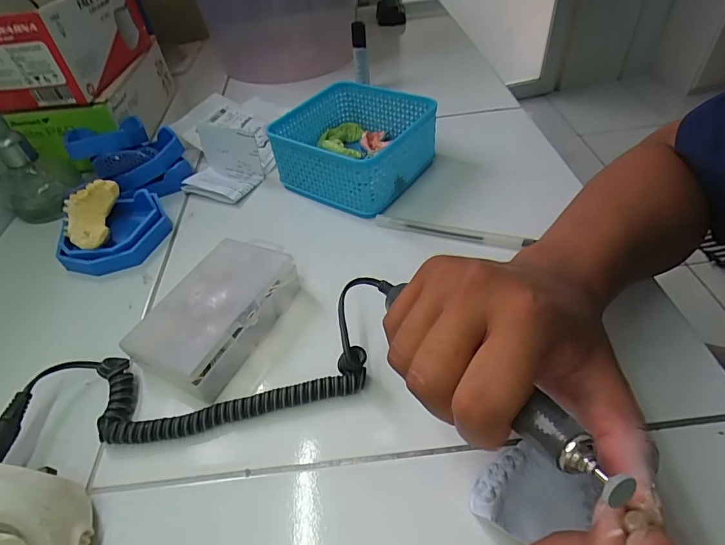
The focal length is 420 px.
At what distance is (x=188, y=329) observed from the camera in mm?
288

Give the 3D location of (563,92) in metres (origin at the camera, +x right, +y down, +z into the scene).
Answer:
(1.001, -0.898, 2.112)

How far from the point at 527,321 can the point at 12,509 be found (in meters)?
0.251

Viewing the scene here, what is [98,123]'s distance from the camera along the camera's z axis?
46.1cm

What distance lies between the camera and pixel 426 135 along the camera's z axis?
42.0 cm

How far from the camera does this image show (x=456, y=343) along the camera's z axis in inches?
6.79

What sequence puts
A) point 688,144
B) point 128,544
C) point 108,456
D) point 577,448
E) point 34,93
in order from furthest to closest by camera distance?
point 34,93
point 688,144
point 108,456
point 128,544
point 577,448

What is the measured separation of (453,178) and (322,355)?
246 millimetres

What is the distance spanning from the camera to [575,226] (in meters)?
0.261

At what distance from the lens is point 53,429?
284mm

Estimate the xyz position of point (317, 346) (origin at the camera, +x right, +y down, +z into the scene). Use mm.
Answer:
(-34, 55, 316)

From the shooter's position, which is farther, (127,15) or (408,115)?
(127,15)

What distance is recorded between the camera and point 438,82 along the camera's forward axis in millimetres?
933

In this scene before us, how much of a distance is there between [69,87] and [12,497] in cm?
38.9

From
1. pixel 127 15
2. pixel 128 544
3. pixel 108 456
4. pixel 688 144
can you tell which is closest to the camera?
pixel 128 544

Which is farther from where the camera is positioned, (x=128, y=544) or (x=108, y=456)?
(x=108, y=456)

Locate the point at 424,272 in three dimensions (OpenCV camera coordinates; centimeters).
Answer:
(3.2, 0.0, 21.5)

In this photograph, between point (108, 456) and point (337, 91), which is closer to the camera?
point (108, 456)

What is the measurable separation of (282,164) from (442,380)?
0.310m

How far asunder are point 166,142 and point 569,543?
1.613 ft

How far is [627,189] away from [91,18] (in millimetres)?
534

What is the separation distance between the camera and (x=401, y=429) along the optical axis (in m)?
0.262

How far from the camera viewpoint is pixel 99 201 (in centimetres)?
39.2
